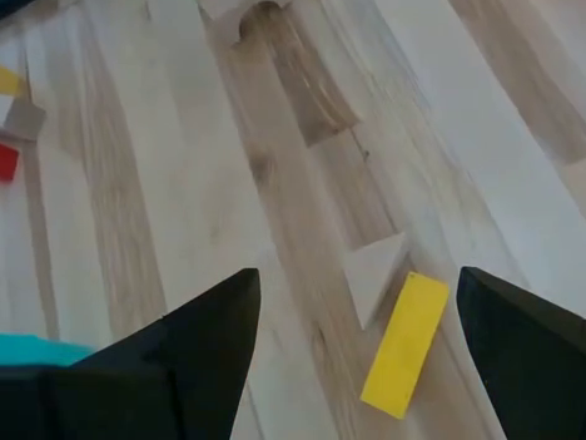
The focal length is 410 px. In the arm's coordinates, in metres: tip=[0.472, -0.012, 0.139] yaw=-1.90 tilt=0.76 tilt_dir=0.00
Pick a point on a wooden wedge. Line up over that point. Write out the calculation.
Wooden wedge: at (373, 276)
Spot straight below the gripper: (410, 326)
Offset right in the image ~ -0.016 m
Offset up in the image ~ 0.025 m
Image right, in the arm's axes = (cos(yaw), sin(yaw)) = (cos(-1.90), sin(-1.90)) = (-0.323, -0.946)
Image up, in the arm's axes = (-sin(yaw), cos(yaw)) = (0.946, -0.323)
Move = offset right * image right + offset up * image up = -0.016 * (-0.323, -0.946) + 0.025 * (0.946, -0.323) = (0.029, 0.007) m
New position = tip + move = (0.472, -0.012) + (0.029, 0.007) = (0.501, -0.005) m
Distance to move = sqrt(0.029**2 + 0.007**2) = 0.030 m
Lined up to begin with (within 0.02 m)? 0.030 >= 0.02, so no
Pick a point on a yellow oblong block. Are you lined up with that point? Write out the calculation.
Yellow oblong block: at (405, 344)
Spot straight below the gripper: (410, 326)
Offset right in the image ~ -0.004 m
Offset up in the image ~ -0.010 m
Image right, in the arm's axes = (cos(yaw), sin(yaw)) = (cos(-1.90), sin(-1.90)) = (-0.323, -0.946)
Image up, in the arm's axes = (-sin(yaw), cos(yaw)) = (0.946, -0.323)
Move = offset right * image right + offset up * image up = -0.004 * (-0.323, -0.946) + (-0.010) * (0.946, -0.323) = (-0.008, 0.007) m
New position = tip + move = (0.472, -0.012) + (-0.008, 0.007) = (0.464, -0.005) m
Distance to move = sqrt((-0.008)**2 + 0.007**2) = 0.011 m
Lined up (within 0.02 m)? 0.011 < 0.02, so yes
